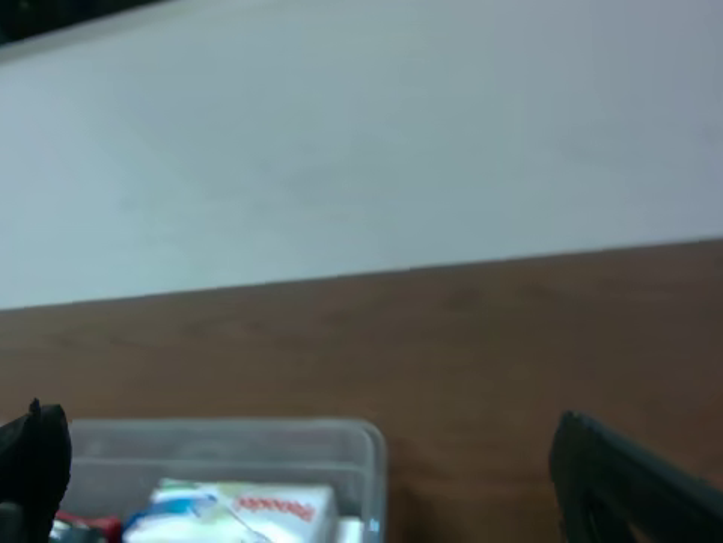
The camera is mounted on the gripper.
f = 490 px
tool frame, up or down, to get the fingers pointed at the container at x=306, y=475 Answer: For pointing at the container at x=306, y=475, the required vertical shift in the gripper's own frame is down.
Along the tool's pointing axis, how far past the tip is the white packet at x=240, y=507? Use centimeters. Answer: Approximately 13.8 centimeters.
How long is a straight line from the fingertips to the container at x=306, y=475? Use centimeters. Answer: Around 24.1 centimeters, I'd say.
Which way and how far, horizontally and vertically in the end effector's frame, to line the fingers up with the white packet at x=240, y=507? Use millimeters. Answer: Move 43 millimeters to the left and 184 millimeters down.
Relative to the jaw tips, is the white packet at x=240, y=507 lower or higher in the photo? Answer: The white packet at x=240, y=507 is lower in the photo.
